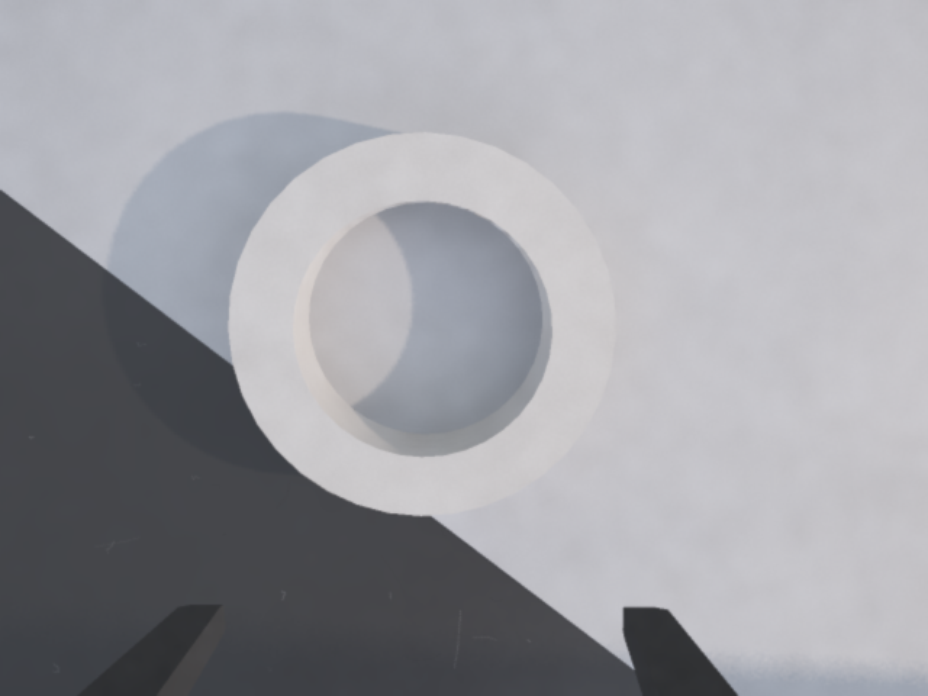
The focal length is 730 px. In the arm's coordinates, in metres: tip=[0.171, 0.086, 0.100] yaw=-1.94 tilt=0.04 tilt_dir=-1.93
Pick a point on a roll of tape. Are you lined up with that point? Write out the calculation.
Roll of tape: at (366, 444)
Where the gripper would land: (437, 420)
Error right in the image ≈ -0.021 m
Error up in the image ≈ -0.001 m
Image right, in the arm's axes = (cos(yaw), sin(yaw)) = (cos(-1.94), sin(-1.94)) = (-0.361, -0.933)
Image up, in the arm's axes = (-sin(yaw), cos(yaw)) = (0.933, -0.361)
Move = error right × image right + error up × image up = -0.021 × (-0.361, -0.933) + (-0.001) × (0.933, -0.361) = (0.007, 0.020) m
New position = tip + move = (0.171, 0.086) + (0.007, 0.020) = (0.178, 0.106) m
Distance to move = √(0.007² + 0.020²) = 0.021 m
Lined up (within 0.02 m)? 0.021 ≥ 0.02, so no
